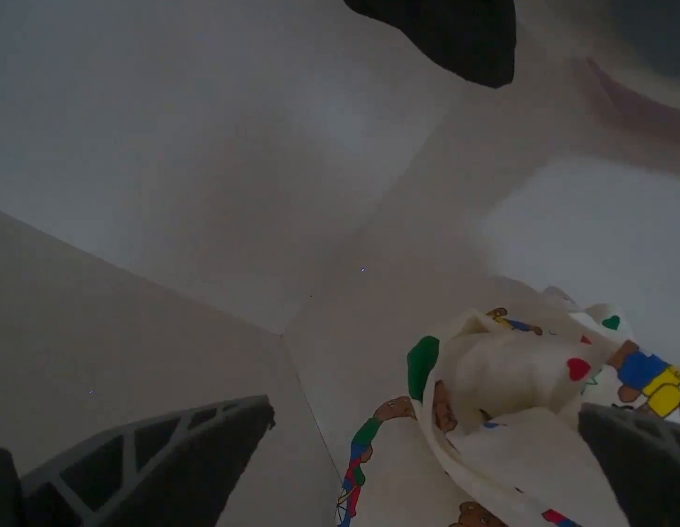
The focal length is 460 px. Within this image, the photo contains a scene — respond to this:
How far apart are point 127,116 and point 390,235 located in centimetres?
26.1

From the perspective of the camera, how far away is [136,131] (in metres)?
0.400

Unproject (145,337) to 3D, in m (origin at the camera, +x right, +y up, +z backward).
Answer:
(-0.158, -0.059, -0.380)

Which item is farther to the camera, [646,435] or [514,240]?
[514,240]

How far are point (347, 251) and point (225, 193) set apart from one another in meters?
0.149

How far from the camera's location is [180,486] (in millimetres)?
80

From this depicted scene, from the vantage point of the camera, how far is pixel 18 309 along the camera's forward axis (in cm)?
31.0

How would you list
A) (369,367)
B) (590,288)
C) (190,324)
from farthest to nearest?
(190,324), (369,367), (590,288)

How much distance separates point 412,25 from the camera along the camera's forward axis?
0.684ft

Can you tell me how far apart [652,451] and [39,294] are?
0.385 meters

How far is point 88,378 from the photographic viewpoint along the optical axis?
30.4 centimetres

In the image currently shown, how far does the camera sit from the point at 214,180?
0.441 metres

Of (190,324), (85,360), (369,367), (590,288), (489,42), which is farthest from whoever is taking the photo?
(190,324)

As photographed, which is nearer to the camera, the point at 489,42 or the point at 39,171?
the point at 489,42

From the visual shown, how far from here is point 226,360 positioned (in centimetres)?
42.8

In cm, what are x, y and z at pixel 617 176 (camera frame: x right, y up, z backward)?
(19.0, 6.2, -28.7)

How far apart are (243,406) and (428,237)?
342mm

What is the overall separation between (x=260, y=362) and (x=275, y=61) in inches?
11.19

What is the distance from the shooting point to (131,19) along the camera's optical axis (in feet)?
1.186

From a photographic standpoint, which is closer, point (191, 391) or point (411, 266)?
point (191, 391)

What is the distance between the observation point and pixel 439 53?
0.206m

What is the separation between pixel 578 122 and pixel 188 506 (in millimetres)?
370

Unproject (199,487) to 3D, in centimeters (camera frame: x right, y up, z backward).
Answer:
(-2.7, -4.2, -8.5)
